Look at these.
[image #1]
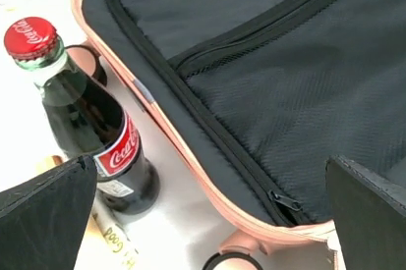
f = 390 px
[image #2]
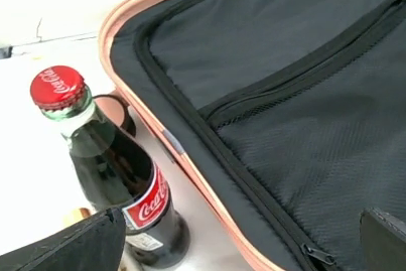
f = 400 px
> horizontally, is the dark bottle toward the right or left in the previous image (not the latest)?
left
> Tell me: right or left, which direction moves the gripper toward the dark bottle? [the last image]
left
